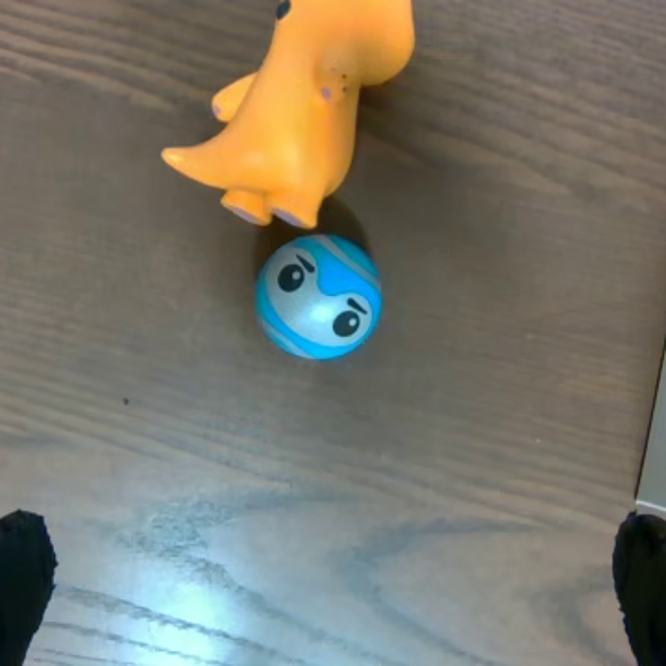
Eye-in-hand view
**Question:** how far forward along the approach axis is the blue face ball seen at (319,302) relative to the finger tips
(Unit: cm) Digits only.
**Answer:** 16.5

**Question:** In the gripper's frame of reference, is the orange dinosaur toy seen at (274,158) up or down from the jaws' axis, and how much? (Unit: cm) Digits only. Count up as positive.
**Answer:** 2.5

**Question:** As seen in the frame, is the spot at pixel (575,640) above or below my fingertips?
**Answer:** below

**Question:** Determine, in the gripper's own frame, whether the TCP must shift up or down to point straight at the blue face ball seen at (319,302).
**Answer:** down

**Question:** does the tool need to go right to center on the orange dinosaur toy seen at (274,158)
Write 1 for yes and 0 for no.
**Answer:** 0

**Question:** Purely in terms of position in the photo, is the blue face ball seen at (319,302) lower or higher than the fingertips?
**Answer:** higher

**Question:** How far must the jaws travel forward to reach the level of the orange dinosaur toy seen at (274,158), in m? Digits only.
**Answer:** 0.199

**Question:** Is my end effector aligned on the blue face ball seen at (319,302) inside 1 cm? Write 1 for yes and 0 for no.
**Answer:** 0

